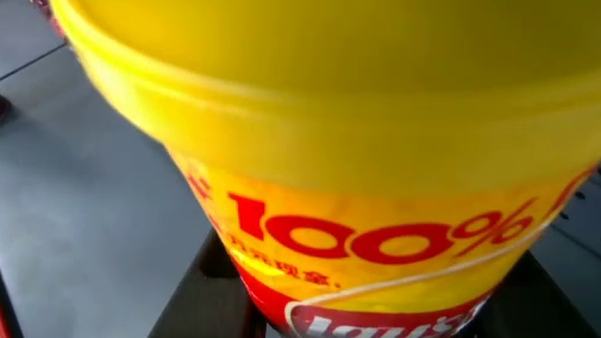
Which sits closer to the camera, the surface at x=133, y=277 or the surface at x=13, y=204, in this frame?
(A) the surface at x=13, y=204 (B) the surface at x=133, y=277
(B) the surface at x=133, y=277
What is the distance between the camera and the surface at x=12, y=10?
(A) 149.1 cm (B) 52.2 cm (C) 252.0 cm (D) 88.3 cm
(B) 52.2 cm
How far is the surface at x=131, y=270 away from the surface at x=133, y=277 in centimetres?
0.6 cm
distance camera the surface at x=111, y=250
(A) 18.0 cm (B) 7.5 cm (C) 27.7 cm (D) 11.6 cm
(C) 27.7 cm
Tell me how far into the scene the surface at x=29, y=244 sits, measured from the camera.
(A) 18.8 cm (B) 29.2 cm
(B) 29.2 cm
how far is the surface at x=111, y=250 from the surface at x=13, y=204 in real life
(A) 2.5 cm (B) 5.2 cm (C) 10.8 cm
(C) 10.8 cm
